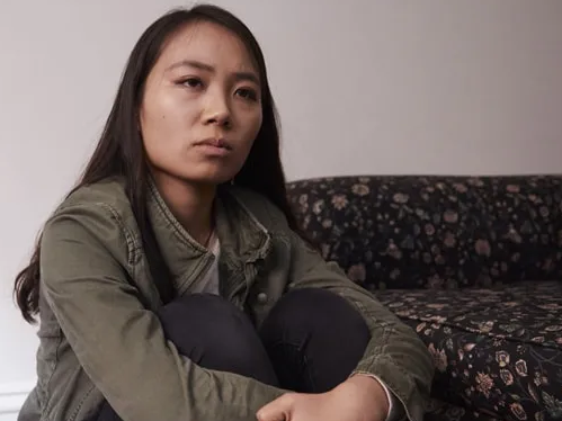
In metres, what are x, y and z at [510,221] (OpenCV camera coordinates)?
(0.47, 0.02, 1.53)

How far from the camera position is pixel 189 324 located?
686 mm

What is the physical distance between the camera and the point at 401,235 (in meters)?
1.41

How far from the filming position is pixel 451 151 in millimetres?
1835

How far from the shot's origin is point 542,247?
1548 millimetres

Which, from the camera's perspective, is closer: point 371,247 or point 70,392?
point 70,392

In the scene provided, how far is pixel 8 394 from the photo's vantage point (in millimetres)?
1309

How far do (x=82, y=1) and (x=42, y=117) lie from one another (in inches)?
9.7

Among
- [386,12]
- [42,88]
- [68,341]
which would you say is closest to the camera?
[68,341]

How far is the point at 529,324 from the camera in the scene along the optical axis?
926 millimetres

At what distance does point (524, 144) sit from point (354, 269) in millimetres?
804

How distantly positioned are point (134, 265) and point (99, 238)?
5 cm

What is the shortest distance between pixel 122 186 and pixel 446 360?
19.3 inches

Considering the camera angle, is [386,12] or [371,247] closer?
[371,247]

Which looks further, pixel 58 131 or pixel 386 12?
pixel 386 12

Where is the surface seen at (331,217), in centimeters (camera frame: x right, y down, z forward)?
(9, 1, 137)

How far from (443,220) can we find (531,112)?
2.11 feet

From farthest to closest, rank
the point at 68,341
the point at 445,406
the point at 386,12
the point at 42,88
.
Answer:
the point at 386,12 > the point at 42,88 > the point at 445,406 > the point at 68,341

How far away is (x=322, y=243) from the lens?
1350 millimetres

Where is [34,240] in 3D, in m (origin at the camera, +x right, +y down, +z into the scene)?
(-0.49, 0.06, 1.35)

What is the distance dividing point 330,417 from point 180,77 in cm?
41

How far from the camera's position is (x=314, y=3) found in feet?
5.43

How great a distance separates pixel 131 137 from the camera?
0.83m
